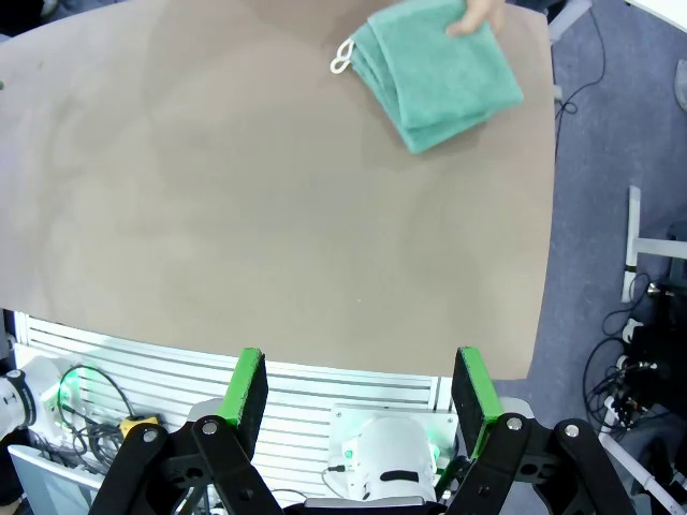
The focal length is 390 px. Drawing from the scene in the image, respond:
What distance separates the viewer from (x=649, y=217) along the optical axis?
1.356m

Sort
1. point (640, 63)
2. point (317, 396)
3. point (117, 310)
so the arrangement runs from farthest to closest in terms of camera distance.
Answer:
point (640, 63), point (317, 396), point (117, 310)

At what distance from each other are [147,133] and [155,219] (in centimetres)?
13.8

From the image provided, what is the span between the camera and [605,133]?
133.6cm

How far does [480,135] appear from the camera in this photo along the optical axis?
0.517m

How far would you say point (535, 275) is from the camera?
530 millimetres

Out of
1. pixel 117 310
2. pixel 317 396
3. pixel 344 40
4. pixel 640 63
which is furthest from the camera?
pixel 640 63

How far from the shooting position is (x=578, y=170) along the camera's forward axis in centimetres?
136.0

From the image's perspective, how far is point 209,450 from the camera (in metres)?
0.089

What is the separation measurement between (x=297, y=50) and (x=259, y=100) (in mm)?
95

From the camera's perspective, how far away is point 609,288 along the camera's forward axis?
4.578ft

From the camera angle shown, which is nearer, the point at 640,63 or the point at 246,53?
the point at 246,53

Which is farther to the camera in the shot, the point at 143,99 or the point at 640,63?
the point at 640,63

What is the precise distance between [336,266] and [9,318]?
901 millimetres

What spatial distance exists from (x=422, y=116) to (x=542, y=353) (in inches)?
52.26

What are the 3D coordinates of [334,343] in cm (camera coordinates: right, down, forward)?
(-1.5, 11.3, 55.0)

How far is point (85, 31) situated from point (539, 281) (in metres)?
0.910

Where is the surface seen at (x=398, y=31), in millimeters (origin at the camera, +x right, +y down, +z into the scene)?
(67, -292, 425)

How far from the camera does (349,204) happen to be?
0.533 meters

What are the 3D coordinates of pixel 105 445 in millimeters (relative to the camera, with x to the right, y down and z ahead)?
(-570, 431, 734)

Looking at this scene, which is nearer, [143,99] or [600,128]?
[143,99]

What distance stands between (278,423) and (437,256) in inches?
17.60

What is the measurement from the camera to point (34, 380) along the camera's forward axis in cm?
64.0
